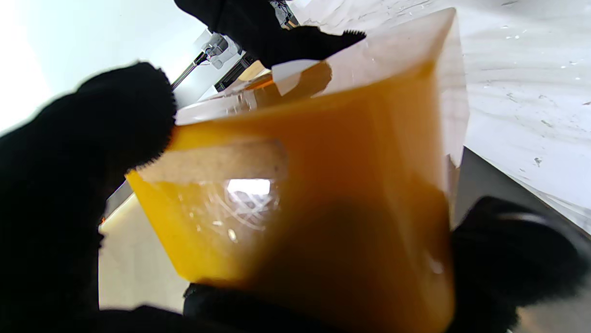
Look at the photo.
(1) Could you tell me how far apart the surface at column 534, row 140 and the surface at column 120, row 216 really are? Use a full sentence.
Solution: The direct distance between the surface at column 534, row 140 and the surface at column 120, row 216 works out to 1.250 m.
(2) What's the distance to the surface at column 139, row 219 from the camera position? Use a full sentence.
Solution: From the look of it, the surface at column 139, row 219 is 0.963 m from the camera.
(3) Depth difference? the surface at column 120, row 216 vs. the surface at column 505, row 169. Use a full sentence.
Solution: In this image, the surface at column 120, row 216 is behind the surface at column 505, row 169 by roughly 0.553 m.
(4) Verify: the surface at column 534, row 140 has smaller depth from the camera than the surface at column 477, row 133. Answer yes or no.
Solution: yes
